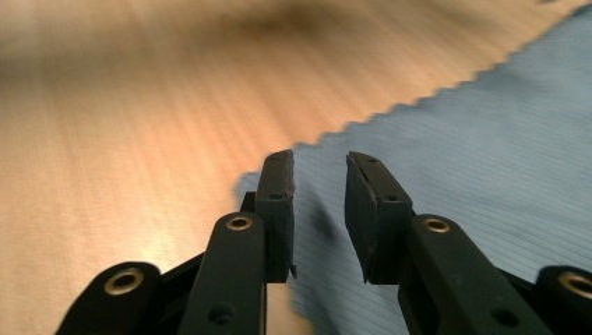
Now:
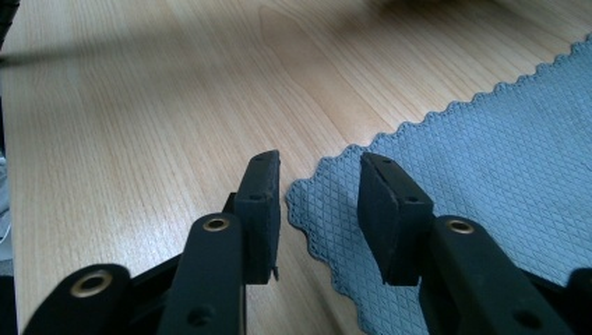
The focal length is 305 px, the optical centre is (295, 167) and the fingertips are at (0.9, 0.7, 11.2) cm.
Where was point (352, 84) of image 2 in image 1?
[302, 90]
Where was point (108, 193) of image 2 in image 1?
[66, 193]
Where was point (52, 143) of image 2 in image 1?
[13, 144]
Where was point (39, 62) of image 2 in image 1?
[4, 67]
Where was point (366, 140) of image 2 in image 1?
[311, 139]
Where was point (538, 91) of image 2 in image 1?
[475, 96]
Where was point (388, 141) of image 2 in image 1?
[332, 140]
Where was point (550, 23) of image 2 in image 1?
[488, 31]
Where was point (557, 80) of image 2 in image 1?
[492, 86]
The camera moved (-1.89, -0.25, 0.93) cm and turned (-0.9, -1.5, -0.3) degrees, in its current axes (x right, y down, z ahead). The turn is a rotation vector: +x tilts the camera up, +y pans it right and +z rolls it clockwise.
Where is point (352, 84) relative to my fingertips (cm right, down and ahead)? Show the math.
Same point in image 1: (302, 90)
Lens distortion: small
Without the rotation = (302, 90) rotated by (0.9, 1.5, 0.3) degrees = (310, 85)
Shift in x = 310 - 352 = -42 px
Pixels from centre = 310 - 295 = 15 px
Depth = (focal length * move right - pixels from centre * move ahead) / shift = (305 * (-1.89) - 15 * 0.93) / (-42) = (-576.45 - 13.95) / (-42) = -590.4 / (-42) = 14.1 cm
Right of the camera = (x - centre x) * depth / focal length = (352 - 295) * 14.1 / 305 = 2.6 cm
Down from the camera = (y - centre y) * depth / focal length = (84 - 167) * 14.1 / 305 = -3.8 cm
From the fingertips = (right, down, depth) - fingertips = (2.6, -3.8, 14.1) - (0.9, 0.7, 11.2) = (1.7, -4.5, 2.9) cm
Is that point where the fingertips would close? no
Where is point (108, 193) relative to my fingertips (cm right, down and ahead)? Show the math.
Same point in image 1: (66, 193)
Lens distortion: small
Without the rotation = (66, 193) rotated by (0.9, 1.5, 0.3) degrees = (78, 187)
Shift in x = 78 - 108 = -30 px
Pixels from centre = 78 - 295 = -217 px
Depth = (focal length * move right - pixels from centre * move ahead) / shift = (305 * (-1.89) - (-217) * 0.93) / (-30) = (-576.45 - (-201.81)) / (-30) = -374.64 / (-30) = 12.5 cm
Right of the camera = (x - centre x) * depth / focal length = (108 - 295) * 12.5 / 305 = -7.7 cm
Down from the camera = (y - centre y) * depth / focal length = (193 - 167) * 12.5 / 305 = 1.1 cm
From the fingertips = (right, down, depth) - fingertips = (-7.7, 1.1, 12.5) - (0.9, 0.7, 11.2) = (-8.6, 0.4, 1.3) cm
Is that point where the fingertips would close? no
